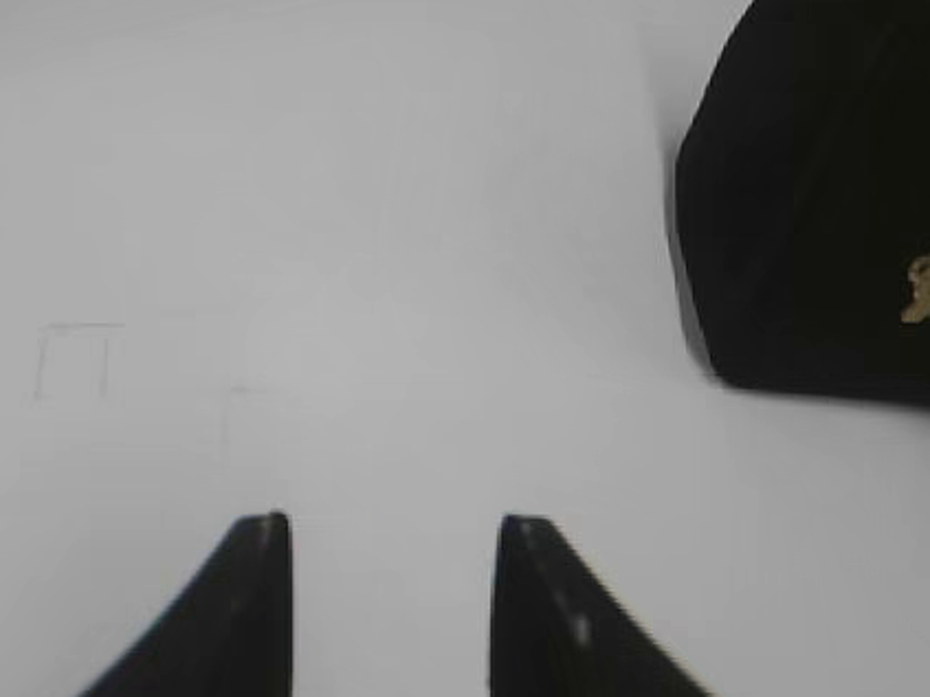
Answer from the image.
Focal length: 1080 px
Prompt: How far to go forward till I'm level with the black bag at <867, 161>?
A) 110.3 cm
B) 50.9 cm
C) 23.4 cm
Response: C)

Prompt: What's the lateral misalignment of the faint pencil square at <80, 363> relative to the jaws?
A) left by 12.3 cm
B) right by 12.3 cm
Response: A)

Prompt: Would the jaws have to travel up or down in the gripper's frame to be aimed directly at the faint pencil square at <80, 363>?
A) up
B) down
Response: B)

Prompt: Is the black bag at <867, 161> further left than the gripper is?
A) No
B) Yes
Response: A)

